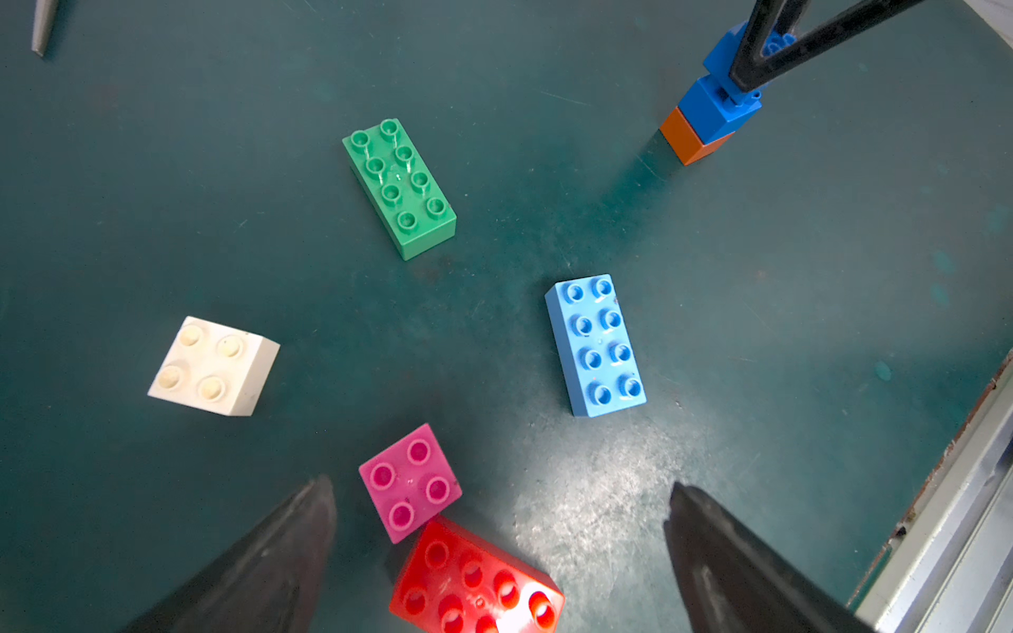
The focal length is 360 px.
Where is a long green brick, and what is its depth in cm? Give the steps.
Pixel: (417, 214)
Endpoints: (372, 201), (428, 170)
Apparent span = sqrt((428 - 372)^2 + (201 - 170)^2) = 64 px
Real span ≈ 3.1 cm
Depth = focal length * real span / apparent span = 360 * 3.1 / 64 = 17.4 cm
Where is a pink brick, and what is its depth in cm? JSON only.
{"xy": [409, 480], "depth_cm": 14.3}
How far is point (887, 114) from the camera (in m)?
0.283
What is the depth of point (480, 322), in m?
0.184
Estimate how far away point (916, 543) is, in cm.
19.2
